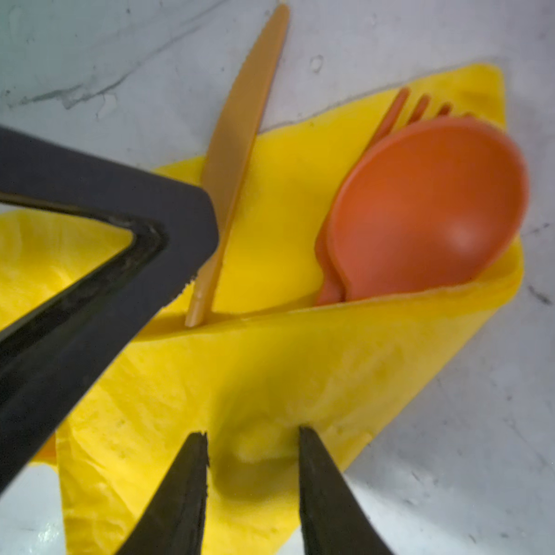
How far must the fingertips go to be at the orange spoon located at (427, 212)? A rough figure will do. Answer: approximately 8 cm
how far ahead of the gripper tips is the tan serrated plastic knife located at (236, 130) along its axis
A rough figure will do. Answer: approximately 4 cm
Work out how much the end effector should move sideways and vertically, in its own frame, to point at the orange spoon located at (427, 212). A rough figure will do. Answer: 4 cm right and 7 cm up
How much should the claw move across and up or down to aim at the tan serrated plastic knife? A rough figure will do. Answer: 0 cm left and 8 cm up
